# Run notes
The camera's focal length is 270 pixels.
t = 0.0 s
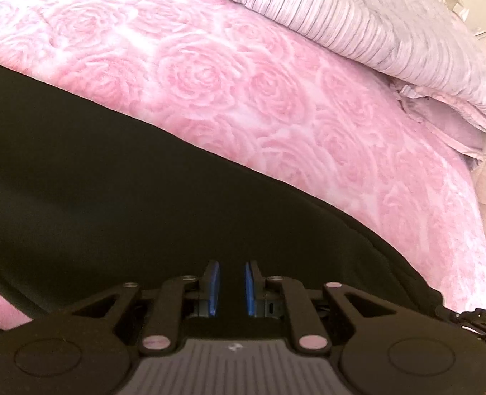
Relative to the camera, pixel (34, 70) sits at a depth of 0.219 m.
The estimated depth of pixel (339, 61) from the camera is 0.483 m.
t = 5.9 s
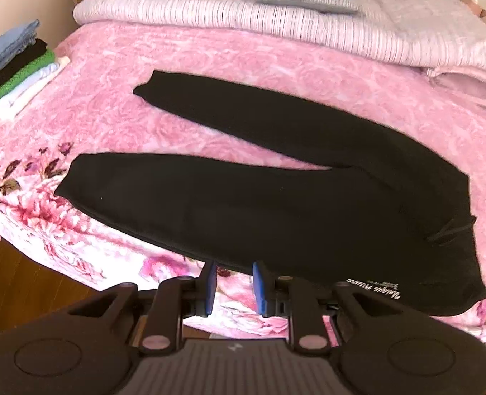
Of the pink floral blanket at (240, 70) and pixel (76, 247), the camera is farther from the pink floral blanket at (240, 70).
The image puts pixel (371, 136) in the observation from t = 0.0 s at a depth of 0.425 m.
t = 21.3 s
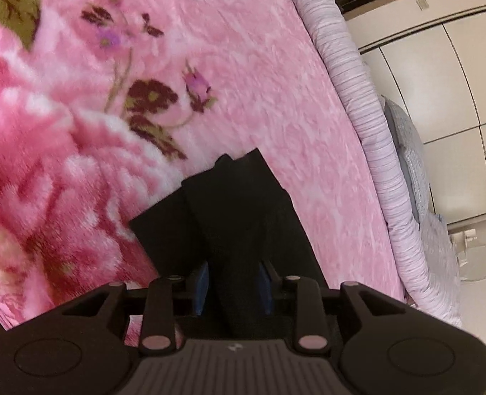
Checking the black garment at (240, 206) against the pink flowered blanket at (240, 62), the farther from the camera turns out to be the pink flowered blanket.
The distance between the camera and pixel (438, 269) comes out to 0.925 m.
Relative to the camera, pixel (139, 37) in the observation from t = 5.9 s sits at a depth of 0.830 m.
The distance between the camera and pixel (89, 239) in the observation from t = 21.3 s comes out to 0.120 m.
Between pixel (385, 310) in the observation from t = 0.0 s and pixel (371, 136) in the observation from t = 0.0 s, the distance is 0.418 m.
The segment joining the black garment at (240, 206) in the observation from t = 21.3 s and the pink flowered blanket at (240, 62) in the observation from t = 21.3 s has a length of 0.202 m.
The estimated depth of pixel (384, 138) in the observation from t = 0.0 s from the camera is 0.443 m.
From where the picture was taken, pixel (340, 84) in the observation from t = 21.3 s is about 0.708 m away.
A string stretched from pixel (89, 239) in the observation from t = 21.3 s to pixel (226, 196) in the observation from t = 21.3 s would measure 0.111 m.
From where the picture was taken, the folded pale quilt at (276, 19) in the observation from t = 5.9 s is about 0.760 m away.
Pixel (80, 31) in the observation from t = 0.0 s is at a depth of 0.263 m.
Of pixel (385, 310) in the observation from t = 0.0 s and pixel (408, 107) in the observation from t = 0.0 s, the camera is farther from pixel (408, 107) in the observation from t = 0.0 s.
